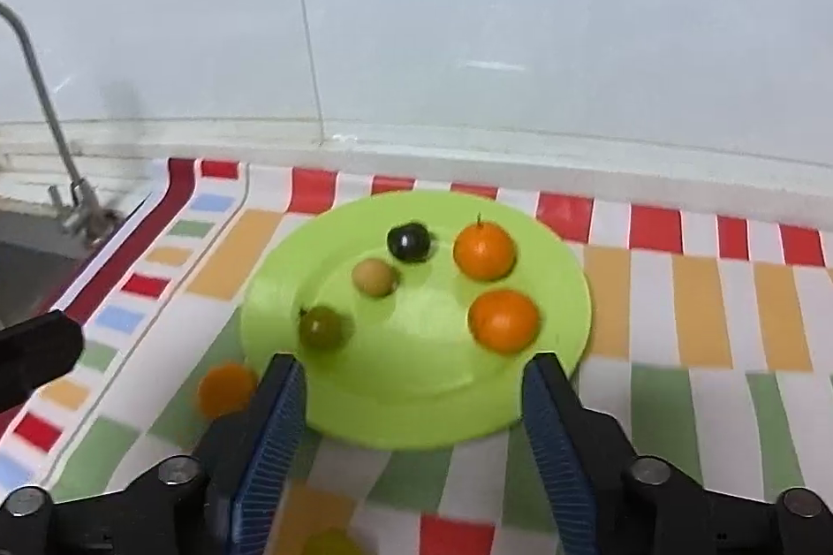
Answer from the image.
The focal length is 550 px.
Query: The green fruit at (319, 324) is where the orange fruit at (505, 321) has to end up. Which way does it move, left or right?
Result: left
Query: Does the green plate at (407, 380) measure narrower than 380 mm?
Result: yes
